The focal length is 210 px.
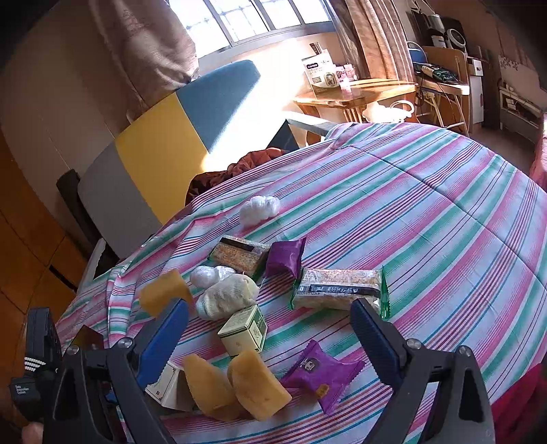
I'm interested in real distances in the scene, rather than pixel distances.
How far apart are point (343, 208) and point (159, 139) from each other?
0.851 m

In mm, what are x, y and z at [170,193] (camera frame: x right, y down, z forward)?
(-460, -211, 885)

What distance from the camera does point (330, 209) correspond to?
0.326 metres

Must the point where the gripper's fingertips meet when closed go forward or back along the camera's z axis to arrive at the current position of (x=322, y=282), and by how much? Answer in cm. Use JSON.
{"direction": "forward", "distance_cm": 9.0}

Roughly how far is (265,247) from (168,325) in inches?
8.73

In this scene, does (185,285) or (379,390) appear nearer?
(379,390)

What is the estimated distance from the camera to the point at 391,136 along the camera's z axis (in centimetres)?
40.7

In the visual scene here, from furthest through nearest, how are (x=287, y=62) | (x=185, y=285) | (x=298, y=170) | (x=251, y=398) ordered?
(x=287, y=62) → (x=298, y=170) → (x=185, y=285) → (x=251, y=398)

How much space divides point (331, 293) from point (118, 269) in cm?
56.1

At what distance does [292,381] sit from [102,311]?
1.707 ft

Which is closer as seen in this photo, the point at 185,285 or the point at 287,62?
the point at 185,285

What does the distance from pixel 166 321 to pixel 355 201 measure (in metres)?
0.313

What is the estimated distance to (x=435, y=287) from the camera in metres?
0.173

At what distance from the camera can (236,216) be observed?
0.413 m

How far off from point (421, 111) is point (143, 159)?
179.7 cm

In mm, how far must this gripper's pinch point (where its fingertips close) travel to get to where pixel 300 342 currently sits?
112

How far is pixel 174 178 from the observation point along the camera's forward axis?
0.856 metres

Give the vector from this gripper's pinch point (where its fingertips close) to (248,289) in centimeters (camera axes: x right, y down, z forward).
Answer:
(-2.5, 2.0, 10.3)

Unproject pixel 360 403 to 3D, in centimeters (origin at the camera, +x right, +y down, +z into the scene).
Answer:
(8.3, 15.0, 13.3)

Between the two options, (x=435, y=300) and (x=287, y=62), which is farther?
(x=287, y=62)

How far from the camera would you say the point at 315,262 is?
27.2 centimetres

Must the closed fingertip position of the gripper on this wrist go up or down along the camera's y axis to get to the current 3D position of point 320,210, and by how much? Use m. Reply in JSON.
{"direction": "up", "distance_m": 0.083}

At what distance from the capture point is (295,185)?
408mm

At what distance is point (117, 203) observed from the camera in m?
0.842

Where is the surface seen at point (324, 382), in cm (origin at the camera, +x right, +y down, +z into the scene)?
(4.6, 11.8, 13.9)

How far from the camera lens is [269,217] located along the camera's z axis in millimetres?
361

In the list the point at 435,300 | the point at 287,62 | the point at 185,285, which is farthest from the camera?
the point at 287,62
